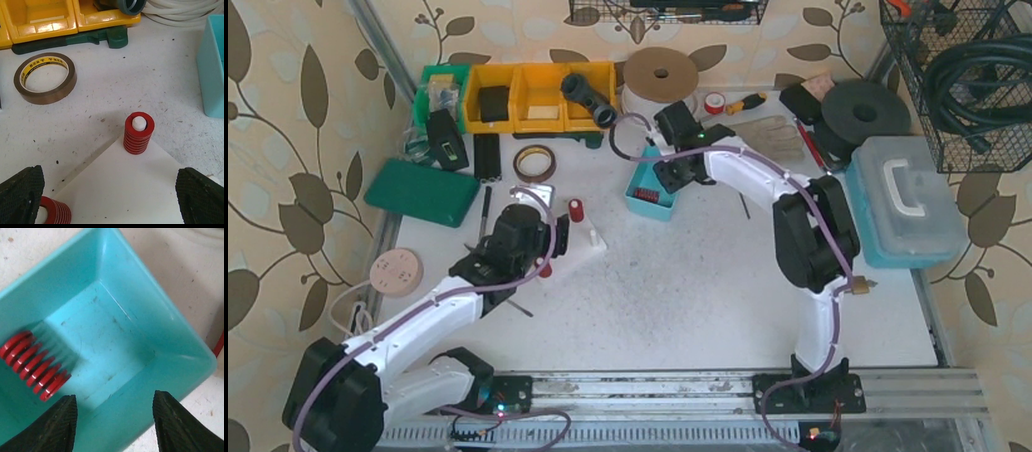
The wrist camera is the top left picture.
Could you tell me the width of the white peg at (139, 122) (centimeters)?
I'd say 1.4 centimeters.
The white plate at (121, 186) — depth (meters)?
That's 0.211 meters.
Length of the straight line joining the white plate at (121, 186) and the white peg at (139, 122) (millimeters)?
~83 millimeters
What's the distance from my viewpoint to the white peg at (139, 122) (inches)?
7.0 inches from the camera.
